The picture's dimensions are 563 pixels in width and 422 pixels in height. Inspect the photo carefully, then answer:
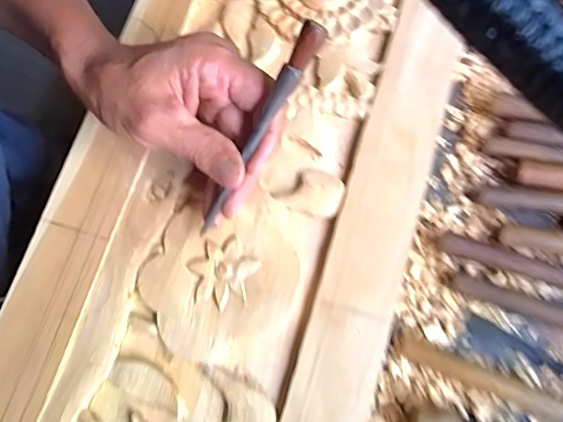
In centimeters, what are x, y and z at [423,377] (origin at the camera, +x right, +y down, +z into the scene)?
(10.2, 11.9, 33.2)

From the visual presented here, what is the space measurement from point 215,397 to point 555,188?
0.948 ft

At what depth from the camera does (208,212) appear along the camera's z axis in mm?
310

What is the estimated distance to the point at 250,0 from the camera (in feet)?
1.264

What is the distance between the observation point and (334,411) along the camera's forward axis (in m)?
0.279

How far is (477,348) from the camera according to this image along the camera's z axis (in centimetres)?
33.5

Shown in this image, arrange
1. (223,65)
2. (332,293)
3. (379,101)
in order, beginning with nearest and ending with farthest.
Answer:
(223,65), (332,293), (379,101)

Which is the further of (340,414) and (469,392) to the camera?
(469,392)

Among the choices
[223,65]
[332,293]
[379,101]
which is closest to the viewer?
[223,65]

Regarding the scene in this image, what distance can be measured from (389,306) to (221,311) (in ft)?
0.360

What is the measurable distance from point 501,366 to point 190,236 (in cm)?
24.0

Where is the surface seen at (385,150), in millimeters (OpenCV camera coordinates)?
(72, -42, 330)

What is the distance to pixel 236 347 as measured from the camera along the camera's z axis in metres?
0.307

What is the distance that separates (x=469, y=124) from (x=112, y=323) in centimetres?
31.3

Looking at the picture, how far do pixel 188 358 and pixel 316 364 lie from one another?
84 mm

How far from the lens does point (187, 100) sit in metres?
0.285

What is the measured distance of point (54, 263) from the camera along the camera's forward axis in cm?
32.9

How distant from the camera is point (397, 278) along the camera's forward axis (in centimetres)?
30.8

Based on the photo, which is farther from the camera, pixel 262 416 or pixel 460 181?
pixel 460 181

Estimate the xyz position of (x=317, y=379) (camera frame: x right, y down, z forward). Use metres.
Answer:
(0.022, 0.103, 0.286)

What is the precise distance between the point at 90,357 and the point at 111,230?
0.282 ft

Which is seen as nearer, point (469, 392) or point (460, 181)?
point (469, 392)

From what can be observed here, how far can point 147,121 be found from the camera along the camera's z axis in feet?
0.897
